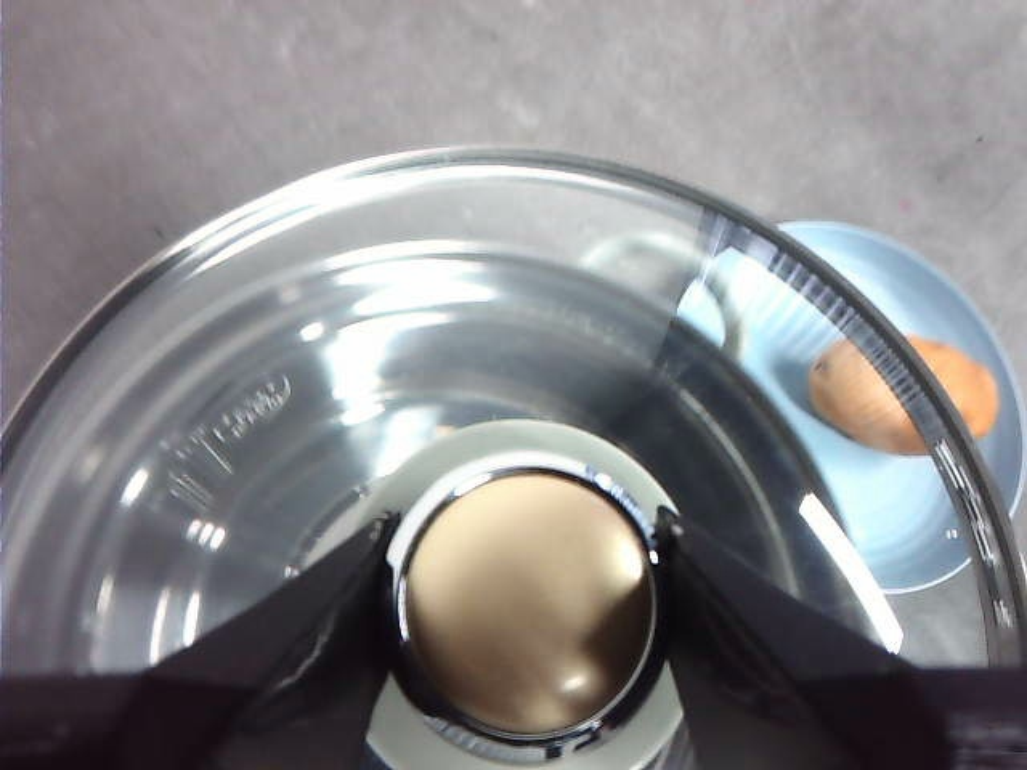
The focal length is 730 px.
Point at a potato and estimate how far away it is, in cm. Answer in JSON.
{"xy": [851, 393], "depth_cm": 38.9}
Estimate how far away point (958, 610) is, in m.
0.375
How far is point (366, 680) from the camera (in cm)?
10.6
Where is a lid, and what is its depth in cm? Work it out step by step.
Location: (215, 512)
Endpoints: (17, 413), (951, 405)
Size in pixels = sqrt((951 - 17)^2 + (413 - 405)^2) = 934 px
Actual size: about 19.9 cm
Distance = focal length * actual size / size in pixels = 730 * 19.9 / 934 = 15.6 cm
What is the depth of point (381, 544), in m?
0.114
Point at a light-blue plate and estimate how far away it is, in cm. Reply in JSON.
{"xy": [904, 525], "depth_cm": 38.5}
